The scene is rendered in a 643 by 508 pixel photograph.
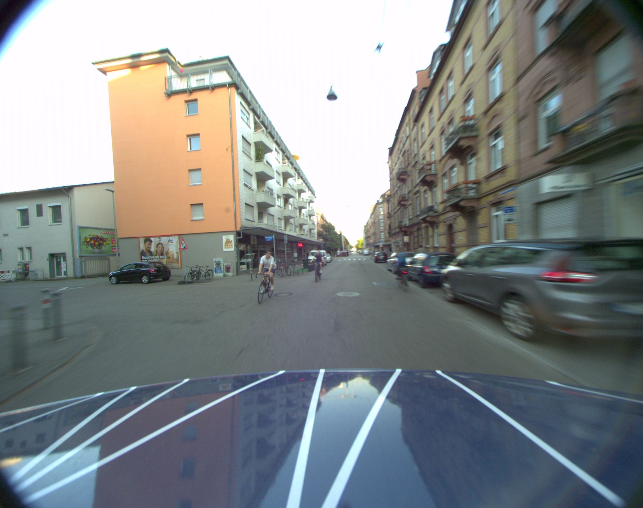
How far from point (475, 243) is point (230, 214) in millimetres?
17129

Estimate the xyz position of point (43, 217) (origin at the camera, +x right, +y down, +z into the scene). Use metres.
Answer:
(-26.77, -3.77, 21.67)

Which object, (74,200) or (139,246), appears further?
(74,200)

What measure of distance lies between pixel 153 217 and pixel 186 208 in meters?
2.79

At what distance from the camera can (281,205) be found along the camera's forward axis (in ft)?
91.4

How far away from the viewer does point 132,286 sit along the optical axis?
1475 cm

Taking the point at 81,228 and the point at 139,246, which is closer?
the point at 139,246

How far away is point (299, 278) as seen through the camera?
15.5m

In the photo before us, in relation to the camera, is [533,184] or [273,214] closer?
[533,184]

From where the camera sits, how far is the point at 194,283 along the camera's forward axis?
14.4 meters

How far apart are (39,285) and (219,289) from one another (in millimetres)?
18123

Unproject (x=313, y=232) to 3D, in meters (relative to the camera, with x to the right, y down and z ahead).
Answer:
(-1.93, -5.21, 48.23)

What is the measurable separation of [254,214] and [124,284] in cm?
1056

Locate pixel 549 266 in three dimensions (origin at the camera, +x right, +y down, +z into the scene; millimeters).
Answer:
(3305, 148, 3298)

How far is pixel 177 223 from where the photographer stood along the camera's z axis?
18.1m

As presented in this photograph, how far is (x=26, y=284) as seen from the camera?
19172 millimetres

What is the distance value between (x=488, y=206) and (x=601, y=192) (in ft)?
18.7

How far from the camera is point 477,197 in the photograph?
12838 millimetres

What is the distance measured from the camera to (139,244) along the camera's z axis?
18705 mm

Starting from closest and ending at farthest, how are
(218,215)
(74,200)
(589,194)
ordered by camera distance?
(589,194)
(218,215)
(74,200)

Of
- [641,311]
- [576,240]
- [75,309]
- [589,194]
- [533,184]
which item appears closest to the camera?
[641,311]

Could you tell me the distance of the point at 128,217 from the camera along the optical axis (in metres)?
18.8

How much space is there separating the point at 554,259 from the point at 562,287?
0.41 m
